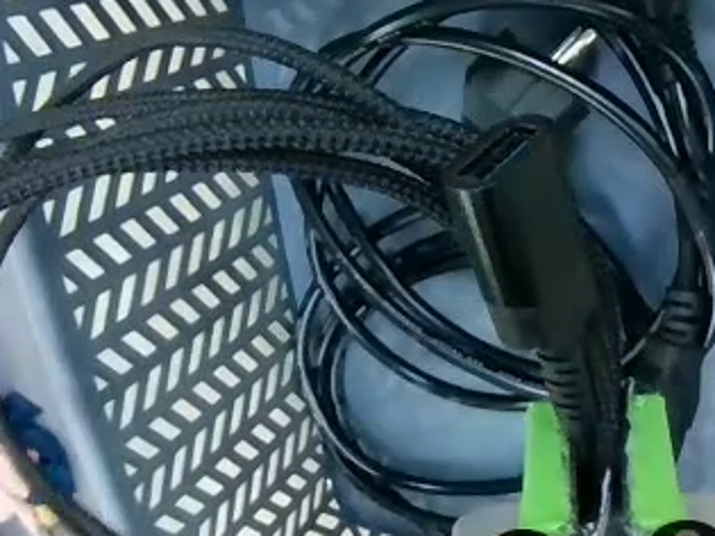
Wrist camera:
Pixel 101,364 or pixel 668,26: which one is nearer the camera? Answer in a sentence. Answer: Pixel 668,26 sits closer.
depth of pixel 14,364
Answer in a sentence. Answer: The camera is 213.3 centimetres from pixel 14,364.
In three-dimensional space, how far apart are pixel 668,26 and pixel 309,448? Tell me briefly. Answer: Looks like 24.0 centimetres.
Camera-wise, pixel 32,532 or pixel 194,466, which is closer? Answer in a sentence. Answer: Pixel 194,466 is the nearer one.
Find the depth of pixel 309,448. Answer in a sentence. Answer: I'd estimate 36.8 centimetres.
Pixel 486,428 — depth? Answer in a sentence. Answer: It's roughly 33.5 centimetres from the lens.
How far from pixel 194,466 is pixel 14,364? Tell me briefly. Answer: Roughly 204.4 centimetres in a straight line.
